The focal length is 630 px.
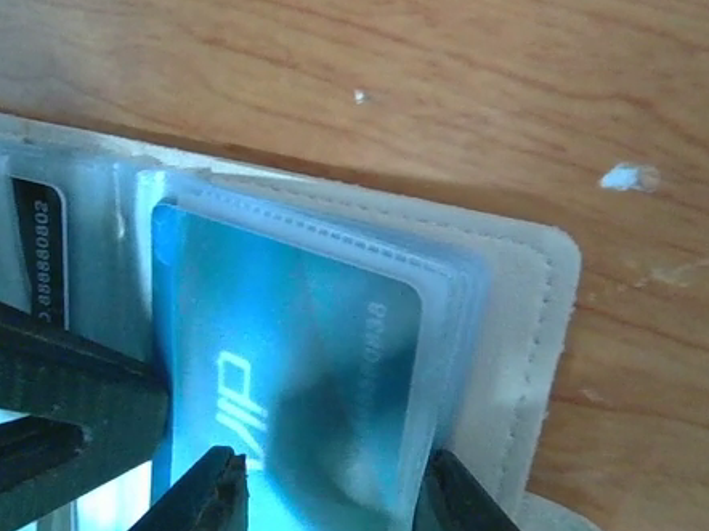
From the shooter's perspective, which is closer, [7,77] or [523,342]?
[523,342]

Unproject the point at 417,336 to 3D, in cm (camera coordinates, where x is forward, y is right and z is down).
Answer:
(8.7, 0.9, 1.0)

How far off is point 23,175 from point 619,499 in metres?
0.110

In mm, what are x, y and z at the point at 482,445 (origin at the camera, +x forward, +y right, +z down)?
(94, 19, 27)

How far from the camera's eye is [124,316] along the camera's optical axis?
11.7 centimetres

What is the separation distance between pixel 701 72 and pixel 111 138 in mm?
93

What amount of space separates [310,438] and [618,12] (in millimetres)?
73

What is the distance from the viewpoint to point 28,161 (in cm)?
10.9

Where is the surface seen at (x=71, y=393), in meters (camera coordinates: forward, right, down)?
(0.098, -0.045, 0.021)

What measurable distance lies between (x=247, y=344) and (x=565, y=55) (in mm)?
63

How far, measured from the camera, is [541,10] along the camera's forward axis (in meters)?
0.080

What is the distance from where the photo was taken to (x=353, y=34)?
91mm

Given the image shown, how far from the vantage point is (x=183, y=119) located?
4.18 inches

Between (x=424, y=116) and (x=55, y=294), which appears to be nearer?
(x=424, y=116)

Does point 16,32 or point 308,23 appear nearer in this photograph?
point 308,23

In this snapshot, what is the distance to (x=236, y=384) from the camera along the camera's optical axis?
104 mm

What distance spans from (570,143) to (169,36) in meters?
0.067

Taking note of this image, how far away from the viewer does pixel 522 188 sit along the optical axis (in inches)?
3.40

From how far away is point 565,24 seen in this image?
0.261 ft

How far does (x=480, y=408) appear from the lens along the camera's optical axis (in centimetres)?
9.3

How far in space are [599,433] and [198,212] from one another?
0.227 feet
